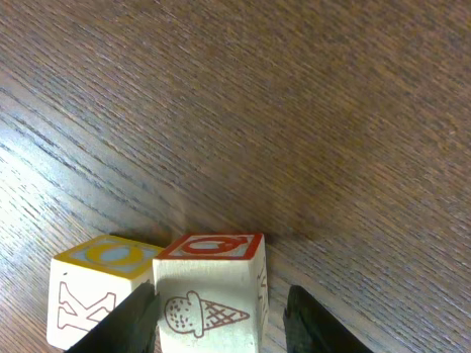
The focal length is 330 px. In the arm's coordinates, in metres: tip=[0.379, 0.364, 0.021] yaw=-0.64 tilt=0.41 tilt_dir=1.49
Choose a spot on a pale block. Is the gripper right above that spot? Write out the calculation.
Pale block: at (99, 269)
Going straight down, the gripper lands at: (218, 301)
Gap right in the picture ≈ -0.038 m
Gap up in the picture ≈ 0.006 m
Picture right, in the arm's axes = (cos(yaw), sin(yaw)) = (cos(-0.64), sin(-0.64)) = (0.802, -0.597)
Picture up, in the arm's axes = (-sin(yaw), cos(yaw)) = (0.597, 0.802)
Move = gap right * picture right + gap up * picture up = -0.038 * (0.802, -0.597) + 0.006 * (0.597, 0.802) = (-0.027, 0.027) m
Goal = tip + move = (0.379, 0.364) + (-0.027, 0.027) = (0.352, 0.391) m
Length of the move = sqrt((-0.027)^2 + 0.027^2) = 0.038 m
Lined up (within 0.02 m)? 0.038 >= 0.02, so no
